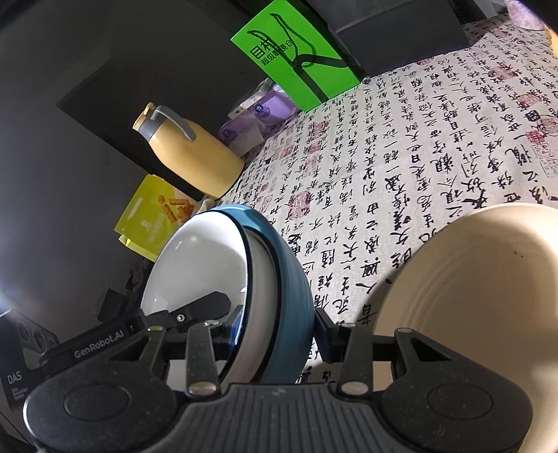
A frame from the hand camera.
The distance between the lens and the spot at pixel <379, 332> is 16.9 centimetres.
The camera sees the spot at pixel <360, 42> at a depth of 39.1 centimetres.
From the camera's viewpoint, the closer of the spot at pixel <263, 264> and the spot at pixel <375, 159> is the spot at pixel <263, 264>.
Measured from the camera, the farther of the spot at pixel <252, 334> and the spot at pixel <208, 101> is the spot at pixel <208, 101>.
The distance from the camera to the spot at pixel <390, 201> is 27.7 centimetres.
